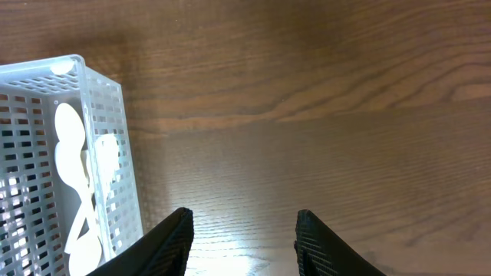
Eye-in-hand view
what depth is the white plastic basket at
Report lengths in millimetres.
roughly 291 millimetres
